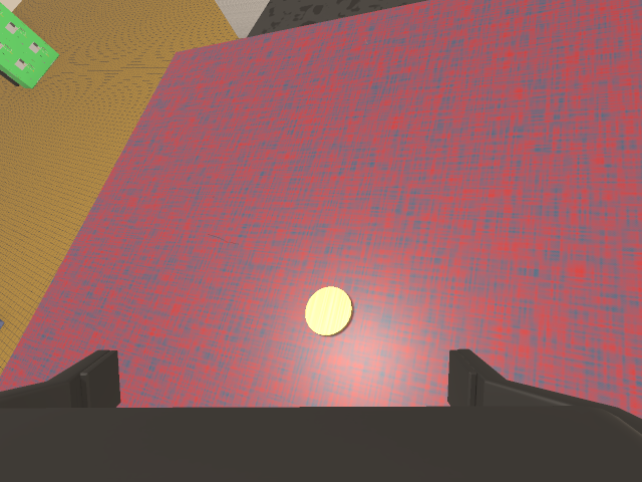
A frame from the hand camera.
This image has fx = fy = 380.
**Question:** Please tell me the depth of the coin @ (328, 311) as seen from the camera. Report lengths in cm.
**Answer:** 19.6 cm

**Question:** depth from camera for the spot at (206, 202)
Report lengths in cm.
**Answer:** 27.1 cm

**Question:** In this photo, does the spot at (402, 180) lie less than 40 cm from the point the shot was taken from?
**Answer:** yes

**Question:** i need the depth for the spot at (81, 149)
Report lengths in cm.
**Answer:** 185.8 cm

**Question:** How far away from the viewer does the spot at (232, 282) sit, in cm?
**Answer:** 23.0 cm

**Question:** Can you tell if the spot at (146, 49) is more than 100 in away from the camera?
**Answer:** no

